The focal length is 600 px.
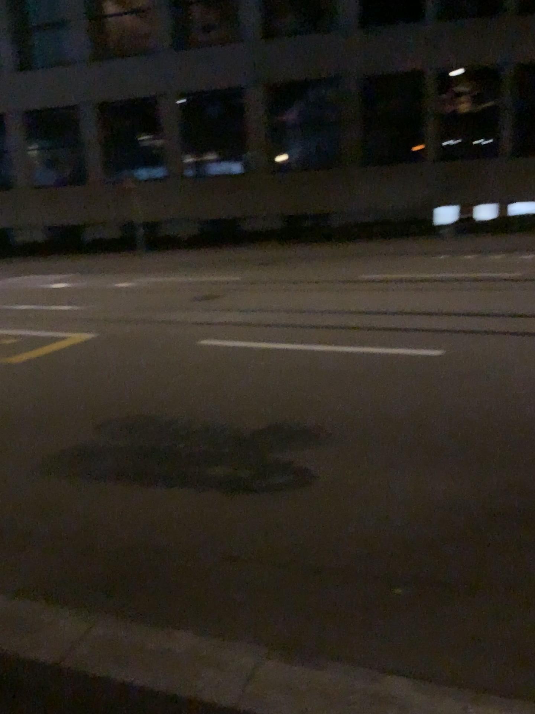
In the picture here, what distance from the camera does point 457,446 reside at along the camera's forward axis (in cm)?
399

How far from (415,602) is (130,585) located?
1291 mm

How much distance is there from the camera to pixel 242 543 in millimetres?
3086

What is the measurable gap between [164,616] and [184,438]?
201 cm

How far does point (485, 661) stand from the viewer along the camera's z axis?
221cm

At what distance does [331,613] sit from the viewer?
2525 mm

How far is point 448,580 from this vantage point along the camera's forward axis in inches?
106

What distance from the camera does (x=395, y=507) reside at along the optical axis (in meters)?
3.31

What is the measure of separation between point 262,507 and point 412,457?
110 centimetres

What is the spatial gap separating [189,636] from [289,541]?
83cm

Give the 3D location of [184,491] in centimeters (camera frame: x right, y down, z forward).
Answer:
(-51, 87, 370)

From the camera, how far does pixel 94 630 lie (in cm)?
243

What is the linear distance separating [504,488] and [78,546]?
237 centimetres

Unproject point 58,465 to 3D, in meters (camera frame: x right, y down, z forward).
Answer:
(-1.45, 0.81, 4.18)

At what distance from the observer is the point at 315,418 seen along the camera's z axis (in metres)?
4.68

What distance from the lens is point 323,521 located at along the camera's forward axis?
324 cm

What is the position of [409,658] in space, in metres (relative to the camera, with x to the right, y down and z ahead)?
(0.54, 1.15, 2.24)
